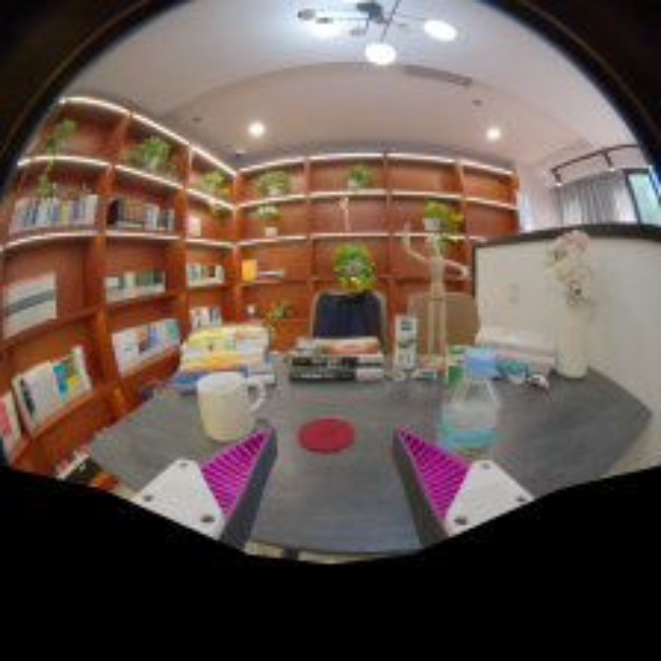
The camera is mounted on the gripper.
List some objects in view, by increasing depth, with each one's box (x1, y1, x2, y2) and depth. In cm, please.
- white mug: [198, 372, 266, 443]; 33.7 cm
- red round coaster: [298, 419, 354, 451]; 37.1 cm
- book: [289, 366, 384, 381]; 57.9 cm
- black office chair: [310, 289, 390, 351]; 122.2 cm
- green potted plant: [201, 171, 230, 195]; 190.9 cm
- green potted plant: [422, 201, 463, 233]; 212.9 cm
- green potted plant: [345, 165, 372, 192]; 219.1 cm
- green potted plant: [254, 171, 292, 195]; 223.0 cm
- green potted plant: [333, 242, 375, 289]; 231.2 cm
- green potted plant: [251, 207, 280, 236]; 240.7 cm
- green potted plant: [266, 301, 292, 339]; 262.4 cm

